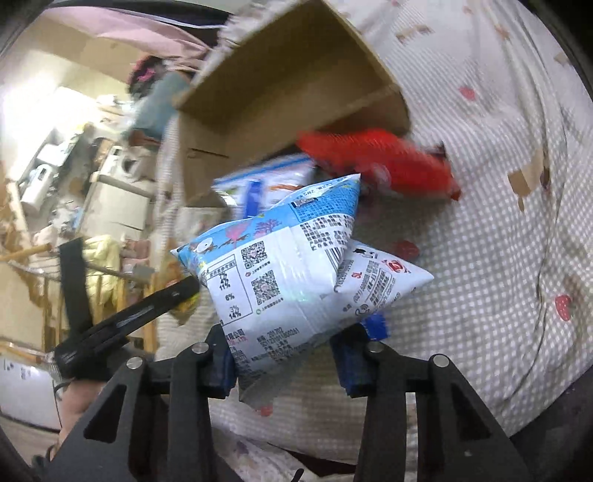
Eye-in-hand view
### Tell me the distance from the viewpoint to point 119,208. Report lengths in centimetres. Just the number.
207.7

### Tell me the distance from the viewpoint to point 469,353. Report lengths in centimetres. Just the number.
10.8

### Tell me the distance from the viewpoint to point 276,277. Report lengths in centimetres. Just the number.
8.2

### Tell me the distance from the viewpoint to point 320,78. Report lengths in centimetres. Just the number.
25.1

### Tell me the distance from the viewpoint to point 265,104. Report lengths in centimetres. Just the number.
30.9

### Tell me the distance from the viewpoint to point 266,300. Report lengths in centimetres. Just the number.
8.0

